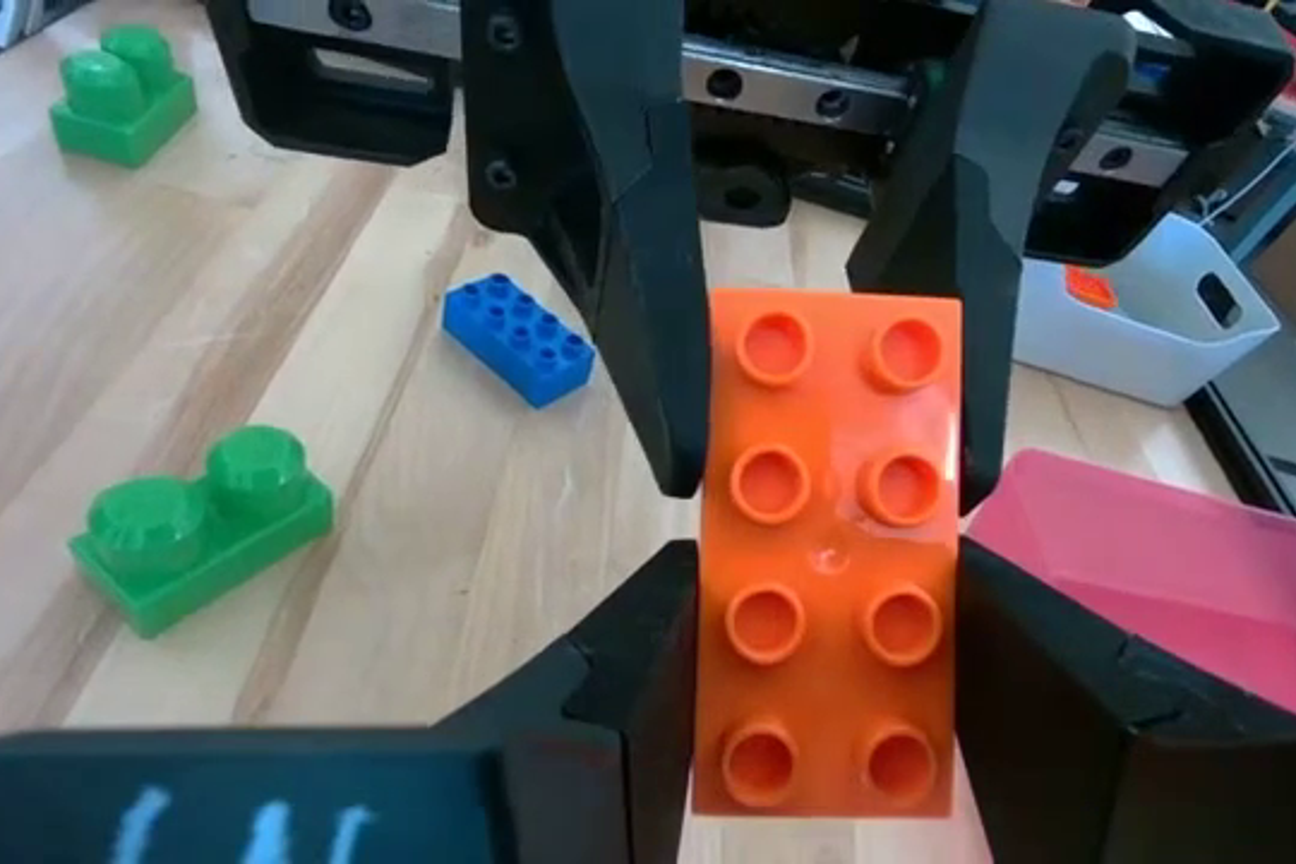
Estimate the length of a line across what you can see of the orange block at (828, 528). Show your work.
Real size ≈ 6.3 cm
Edge pixels: (822, 815), (833, 292)
Size in the image = sqrt((833 - 822)^2 + (815 - 292)^2) = 523 px
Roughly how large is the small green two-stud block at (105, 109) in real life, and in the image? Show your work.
Real size ≈ 6.0 cm
Edge pixels: (57, 142), (173, 65)
Size in the image = sqrt((173 - 57)^2 + (142 - 65)^2) = 139 px
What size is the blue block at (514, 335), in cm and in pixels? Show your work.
Real size ≈ 6.3 cm
Edge pixels: (461, 289), (575, 388)
Size in the image = sqrt((575 - 461)^2 + (388 - 289)^2) = 151 px
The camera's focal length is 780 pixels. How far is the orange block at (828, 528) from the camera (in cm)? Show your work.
Distance = focal length * real size / size in the image = 780 * 6.3 / 523 = 9.4 cm
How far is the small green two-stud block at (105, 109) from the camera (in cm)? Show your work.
Distance = focal length * real size / size in the image = 780 * 6.0 / 139 = 33.7 cm
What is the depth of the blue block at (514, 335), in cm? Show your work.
Distance = focal length * real size / size in the image = 780 * 6.3 / 151 = 32.5 cm
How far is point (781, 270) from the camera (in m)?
0.471
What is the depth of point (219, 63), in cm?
42.1
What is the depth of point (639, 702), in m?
0.065
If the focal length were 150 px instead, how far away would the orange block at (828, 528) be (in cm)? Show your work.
Distance = focal length * real size / size in the image = 150 * 6.3 / 523 = 1.8 cm
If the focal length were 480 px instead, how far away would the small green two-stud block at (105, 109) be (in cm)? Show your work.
Distance = focal length * real size / size in the image = 480 * 6.0 / 139 = 20.7 cm
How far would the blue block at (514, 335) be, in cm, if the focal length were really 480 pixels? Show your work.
Distance = focal length * real size / size in the image = 480 * 6.3 / 151 = 20.0 cm
